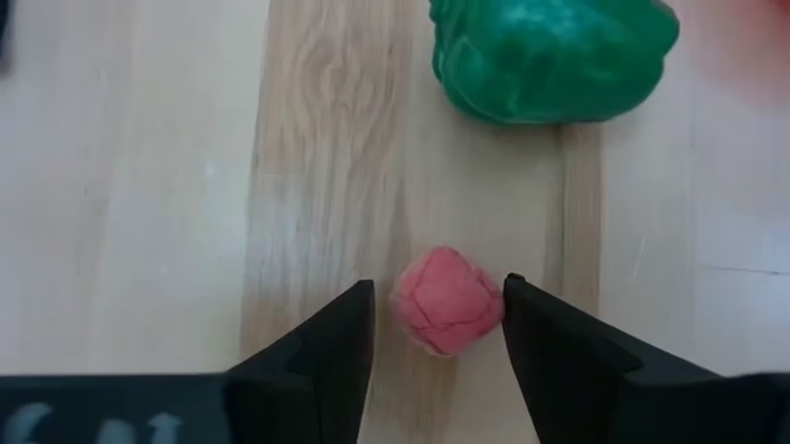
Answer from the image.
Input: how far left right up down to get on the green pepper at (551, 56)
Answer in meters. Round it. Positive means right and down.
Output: (0.02, -0.06)
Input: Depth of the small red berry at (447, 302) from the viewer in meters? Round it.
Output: 0.10
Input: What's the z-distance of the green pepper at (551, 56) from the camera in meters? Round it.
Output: 0.08
